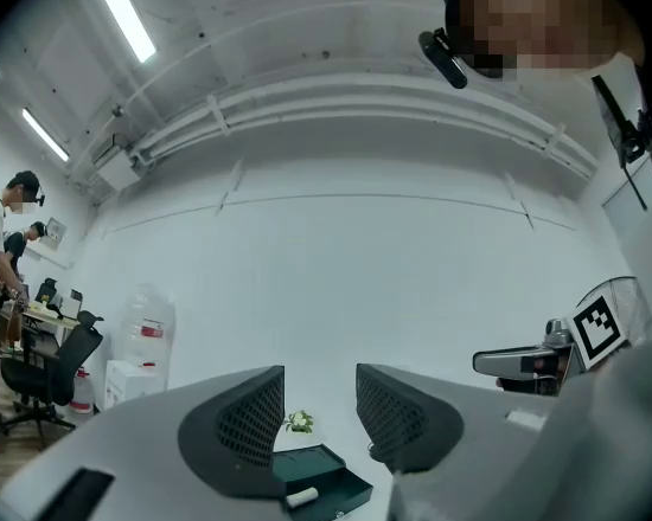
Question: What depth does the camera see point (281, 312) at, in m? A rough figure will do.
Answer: 0.92 metres

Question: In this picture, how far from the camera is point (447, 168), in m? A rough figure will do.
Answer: 1.32 metres

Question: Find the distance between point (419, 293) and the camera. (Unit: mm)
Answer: 866 millimetres

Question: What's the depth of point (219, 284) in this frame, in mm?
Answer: 1055 millimetres

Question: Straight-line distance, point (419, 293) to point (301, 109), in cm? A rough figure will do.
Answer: 162 centimetres

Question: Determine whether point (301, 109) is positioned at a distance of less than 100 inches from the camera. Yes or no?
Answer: yes

